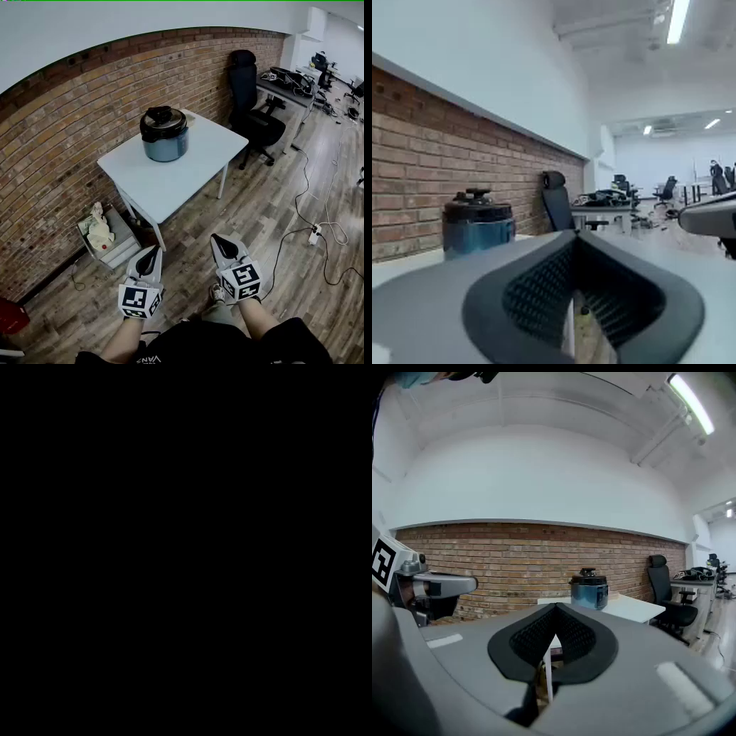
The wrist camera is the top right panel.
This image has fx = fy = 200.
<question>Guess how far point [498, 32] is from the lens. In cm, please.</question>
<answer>About 99.0 cm.</answer>
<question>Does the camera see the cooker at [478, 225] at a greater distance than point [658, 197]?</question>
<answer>No.</answer>
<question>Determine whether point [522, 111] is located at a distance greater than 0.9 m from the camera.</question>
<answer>Yes.</answer>
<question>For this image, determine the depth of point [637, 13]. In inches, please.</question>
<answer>About 60.9 in.</answer>
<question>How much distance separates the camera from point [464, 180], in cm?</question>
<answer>About 102.9 cm.</answer>
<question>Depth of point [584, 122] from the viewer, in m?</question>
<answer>About 3.089 m.</answer>
